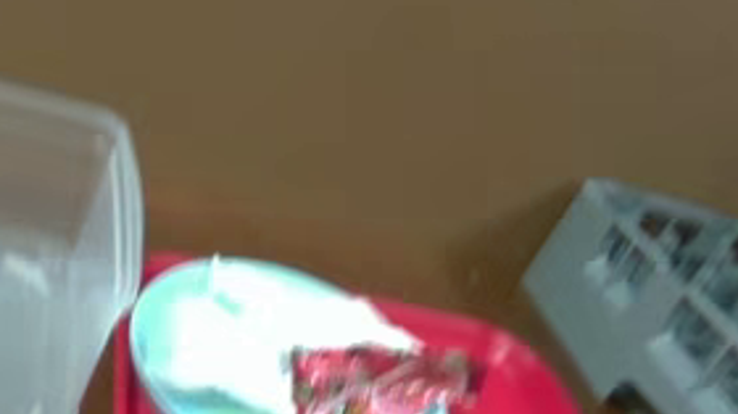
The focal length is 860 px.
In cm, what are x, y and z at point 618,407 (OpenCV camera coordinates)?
(16.5, 13.5, 61.4)

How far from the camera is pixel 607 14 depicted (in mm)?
661

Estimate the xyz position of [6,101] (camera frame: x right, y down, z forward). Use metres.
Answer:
(-0.196, -0.057, 0.439)

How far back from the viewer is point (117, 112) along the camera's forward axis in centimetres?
60.5

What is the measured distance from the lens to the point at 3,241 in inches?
18.87

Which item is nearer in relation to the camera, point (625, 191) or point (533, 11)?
point (533, 11)

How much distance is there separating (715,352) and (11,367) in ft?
1.367

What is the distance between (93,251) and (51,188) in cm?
7.3

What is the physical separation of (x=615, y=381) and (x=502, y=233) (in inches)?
6.62

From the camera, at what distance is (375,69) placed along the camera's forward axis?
637mm

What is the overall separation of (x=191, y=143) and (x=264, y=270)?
0.483ft

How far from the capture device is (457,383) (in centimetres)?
49.4

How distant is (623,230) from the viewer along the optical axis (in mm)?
656

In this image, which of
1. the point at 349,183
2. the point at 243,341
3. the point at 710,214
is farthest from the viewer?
the point at 710,214

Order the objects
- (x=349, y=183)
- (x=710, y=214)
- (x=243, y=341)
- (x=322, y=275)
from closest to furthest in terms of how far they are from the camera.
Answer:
(x=243, y=341) → (x=322, y=275) → (x=349, y=183) → (x=710, y=214)

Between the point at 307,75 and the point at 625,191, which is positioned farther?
the point at 625,191

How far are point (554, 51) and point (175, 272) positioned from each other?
340 mm

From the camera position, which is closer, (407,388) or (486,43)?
(407,388)

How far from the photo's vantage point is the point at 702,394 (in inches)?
22.02

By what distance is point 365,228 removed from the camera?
2.327 ft

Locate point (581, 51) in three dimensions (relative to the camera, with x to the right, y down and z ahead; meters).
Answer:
(0.156, -0.117, 0.672)

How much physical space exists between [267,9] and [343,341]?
0.250 meters

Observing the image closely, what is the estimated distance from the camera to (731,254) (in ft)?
2.603
